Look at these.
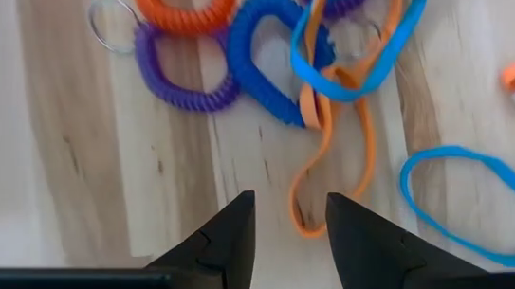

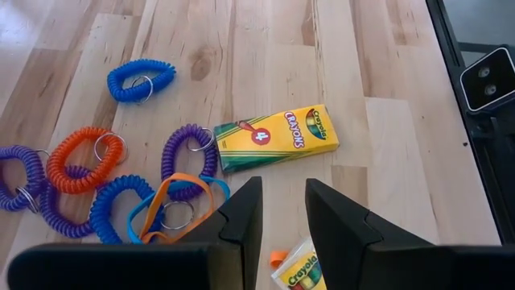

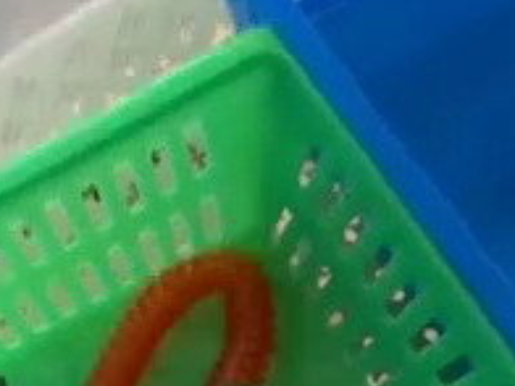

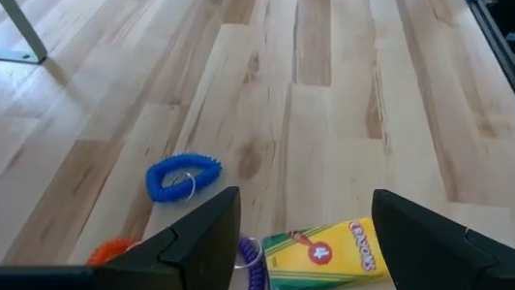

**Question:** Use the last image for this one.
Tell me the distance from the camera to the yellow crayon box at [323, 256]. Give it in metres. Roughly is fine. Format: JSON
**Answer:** {"value_m": 0.20}

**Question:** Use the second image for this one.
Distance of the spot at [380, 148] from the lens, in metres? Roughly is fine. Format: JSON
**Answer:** {"value_m": 0.23}

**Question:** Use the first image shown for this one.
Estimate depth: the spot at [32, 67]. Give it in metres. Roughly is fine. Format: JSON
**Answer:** {"value_m": 0.15}

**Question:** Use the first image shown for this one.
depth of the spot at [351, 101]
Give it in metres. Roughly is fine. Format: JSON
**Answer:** {"value_m": 0.13}

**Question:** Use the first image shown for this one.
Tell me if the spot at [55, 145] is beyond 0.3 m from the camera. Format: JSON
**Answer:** {"value": false}

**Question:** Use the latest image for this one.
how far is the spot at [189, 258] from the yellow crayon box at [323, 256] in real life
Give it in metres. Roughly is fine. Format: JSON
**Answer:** {"value_m": 0.15}

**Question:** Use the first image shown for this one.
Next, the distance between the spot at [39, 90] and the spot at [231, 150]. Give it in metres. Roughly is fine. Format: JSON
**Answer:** {"value_m": 0.10}

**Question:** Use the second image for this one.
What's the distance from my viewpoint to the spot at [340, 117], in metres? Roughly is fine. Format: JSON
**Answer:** {"value_m": 0.24}

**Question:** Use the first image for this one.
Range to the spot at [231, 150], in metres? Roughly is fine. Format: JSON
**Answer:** {"value_m": 0.14}

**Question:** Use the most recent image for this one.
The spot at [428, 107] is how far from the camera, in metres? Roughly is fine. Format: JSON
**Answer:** {"value_m": 0.29}

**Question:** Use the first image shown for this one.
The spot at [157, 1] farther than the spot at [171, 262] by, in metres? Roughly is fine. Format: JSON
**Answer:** {"value_m": 0.08}

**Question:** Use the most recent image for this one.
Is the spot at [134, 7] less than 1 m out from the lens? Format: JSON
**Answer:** {"value": true}

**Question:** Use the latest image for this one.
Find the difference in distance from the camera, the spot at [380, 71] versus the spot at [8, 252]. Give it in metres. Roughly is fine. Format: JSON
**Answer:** {"value_m": 0.10}

